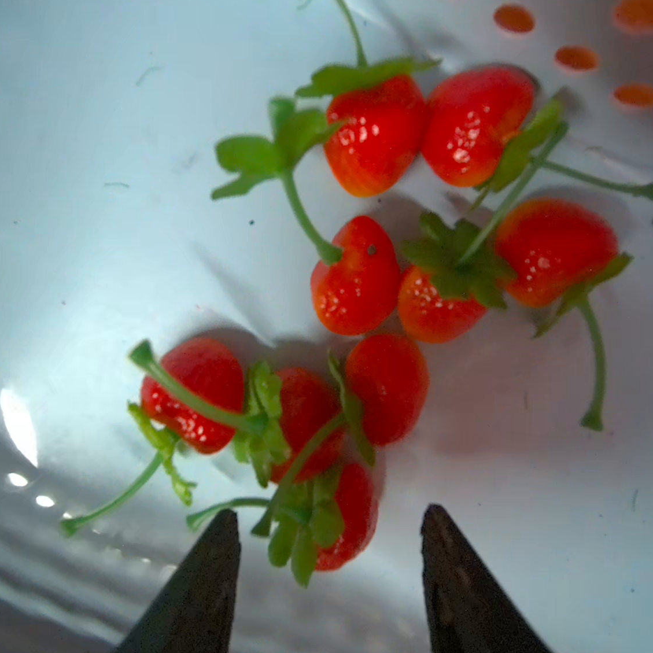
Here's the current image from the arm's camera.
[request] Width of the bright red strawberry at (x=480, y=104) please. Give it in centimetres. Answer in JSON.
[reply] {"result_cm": 2.1}
